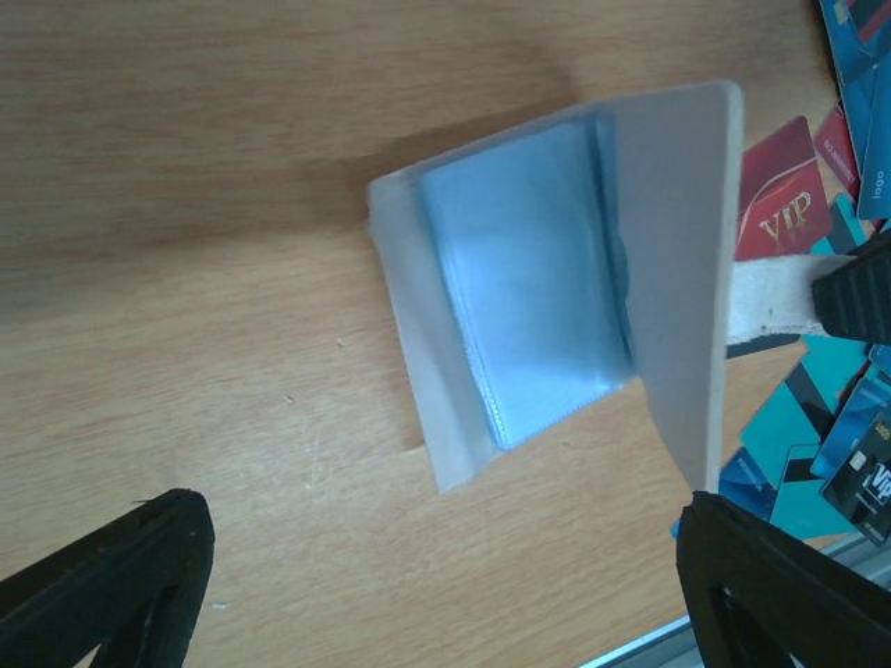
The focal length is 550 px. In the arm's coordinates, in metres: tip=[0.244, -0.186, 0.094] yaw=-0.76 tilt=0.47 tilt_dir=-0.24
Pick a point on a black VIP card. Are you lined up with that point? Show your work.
Black VIP card: pixel (858, 493)
Going straight down, the gripper lands at: (337, 381)
Gap right in the image: about 0.278 m
Gap up in the image: about -0.095 m
Image right, in the arm's axes = (cos(yaw), sin(yaw)) = (cos(-0.76), sin(-0.76)) = (0.725, -0.689)
Image up, in the arm's axes = (-sin(yaw), cos(yaw)) = (0.689, 0.725)
Move = gap right * image right + gap up * image up = 0.278 * (0.725, -0.689) + (-0.095) * (0.689, 0.725) = (0.136, -0.260) m
Goal = tip + move = (0.244, -0.186) + (0.136, -0.260) = (0.380, -0.446) m
Length of the move = sqrt(0.136^2 + (-0.260)^2) = 0.293 m
Lined up (within 0.02 m)? 0.293 >= 0.02, so no
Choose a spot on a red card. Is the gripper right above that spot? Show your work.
Red card: pixel (784, 209)
Going straight down, the gripper lands at: (337, 381)
Gap right in the image: about 0.187 m
Gap up in the image: about 0.054 m
Image right, in the arm's axes = (cos(yaw), sin(yaw)) = (cos(-0.76), sin(-0.76)) = (0.725, -0.689)
Image up, in the arm's axes = (-sin(yaw), cos(yaw)) = (0.689, 0.725)
Move = gap right * image right + gap up * image up = 0.187 * (0.725, -0.689) + 0.054 * (0.689, 0.725) = (0.173, -0.090) m
Goal = tip + move = (0.244, -0.186) + (0.173, -0.090) = (0.417, -0.276) m
Length of the move = sqrt(0.173^2 + (-0.090)^2) = 0.195 m
Lined up (within 0.02 m)? 0.195 >= 0.02, so no
